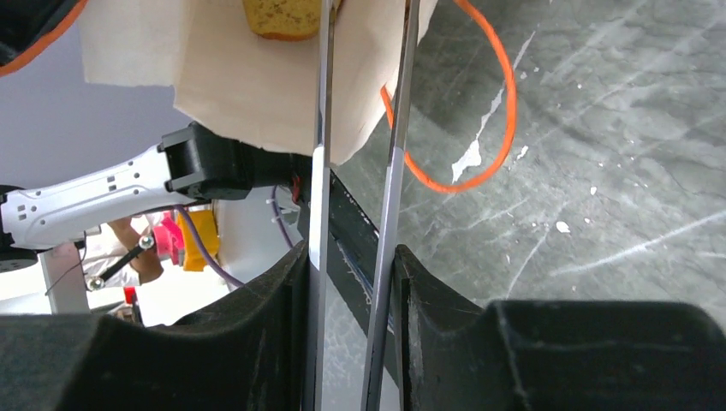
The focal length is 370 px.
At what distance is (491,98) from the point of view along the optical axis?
0.252m

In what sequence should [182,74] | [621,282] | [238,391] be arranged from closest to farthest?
[238,391] < [621,282] < [182,74]

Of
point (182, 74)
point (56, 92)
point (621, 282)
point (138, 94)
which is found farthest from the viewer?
point (138, 94)

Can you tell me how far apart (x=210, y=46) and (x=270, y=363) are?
9.16 inches

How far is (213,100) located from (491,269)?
0.228 meters

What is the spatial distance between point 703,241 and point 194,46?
0.304m

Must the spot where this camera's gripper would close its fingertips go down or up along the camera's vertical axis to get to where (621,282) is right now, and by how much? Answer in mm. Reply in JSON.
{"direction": "down", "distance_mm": 24}

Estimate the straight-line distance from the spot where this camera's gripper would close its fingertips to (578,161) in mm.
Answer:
147

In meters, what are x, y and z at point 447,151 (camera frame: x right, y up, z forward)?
(0.061, 0.040, 0.290)

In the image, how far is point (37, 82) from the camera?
54.9 centimetres

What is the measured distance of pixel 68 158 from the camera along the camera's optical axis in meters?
0.629

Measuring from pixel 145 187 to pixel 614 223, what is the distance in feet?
1.403

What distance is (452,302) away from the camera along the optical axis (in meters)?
0.084

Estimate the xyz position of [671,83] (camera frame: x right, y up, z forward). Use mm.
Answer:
(142, 56, 172)

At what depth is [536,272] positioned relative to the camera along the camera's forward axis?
9.57 inches

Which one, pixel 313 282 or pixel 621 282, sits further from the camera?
pixel 621 282

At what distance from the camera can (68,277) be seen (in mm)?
863

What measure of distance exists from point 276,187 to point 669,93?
48.9cm

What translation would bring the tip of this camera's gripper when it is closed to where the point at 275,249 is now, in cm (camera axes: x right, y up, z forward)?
(-15.3, -5.8, 47.5)

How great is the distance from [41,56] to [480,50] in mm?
628

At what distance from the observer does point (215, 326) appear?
6.6 centimetres

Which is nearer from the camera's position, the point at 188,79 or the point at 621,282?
the point at 621,282

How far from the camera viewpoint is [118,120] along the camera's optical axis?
64.0 cm

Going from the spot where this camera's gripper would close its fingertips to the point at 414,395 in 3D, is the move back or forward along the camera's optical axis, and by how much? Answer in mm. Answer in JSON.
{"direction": "back", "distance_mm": 67}

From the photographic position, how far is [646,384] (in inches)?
1.17

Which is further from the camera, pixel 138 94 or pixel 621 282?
pixel 138 94

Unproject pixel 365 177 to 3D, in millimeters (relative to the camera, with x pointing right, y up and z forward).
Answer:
(-5, 27, 386)
